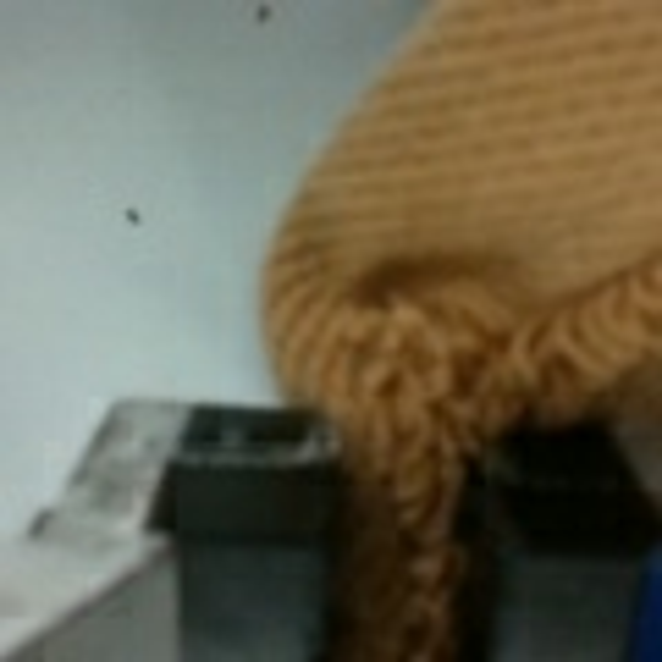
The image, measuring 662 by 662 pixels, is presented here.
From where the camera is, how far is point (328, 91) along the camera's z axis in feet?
0.520

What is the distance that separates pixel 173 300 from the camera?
0.615ft

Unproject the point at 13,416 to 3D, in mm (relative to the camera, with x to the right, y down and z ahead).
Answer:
(-83, 14, 203)

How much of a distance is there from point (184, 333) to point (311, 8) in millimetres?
78

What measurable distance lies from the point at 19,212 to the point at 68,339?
3.2 centimetres

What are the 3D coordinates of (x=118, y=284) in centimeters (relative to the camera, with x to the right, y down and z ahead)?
(-5.3, -1.6, 18.4)

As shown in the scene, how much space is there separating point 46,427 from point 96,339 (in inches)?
1.19

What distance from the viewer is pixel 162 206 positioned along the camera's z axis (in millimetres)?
174

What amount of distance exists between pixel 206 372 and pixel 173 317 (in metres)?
0.017

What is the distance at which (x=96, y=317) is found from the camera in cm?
18.9

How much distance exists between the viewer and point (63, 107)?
0.161m

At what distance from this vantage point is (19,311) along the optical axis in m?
0.187

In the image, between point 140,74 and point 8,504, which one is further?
point 8,504

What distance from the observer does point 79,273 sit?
0.599 feet

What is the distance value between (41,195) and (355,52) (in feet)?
0.231

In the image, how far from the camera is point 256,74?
15.7 cm

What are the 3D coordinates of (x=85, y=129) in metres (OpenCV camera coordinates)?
(-0.053, -0.044, 0.164)

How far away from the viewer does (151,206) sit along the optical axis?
17.4 centimetres

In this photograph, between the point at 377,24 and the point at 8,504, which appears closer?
the point at 377,24
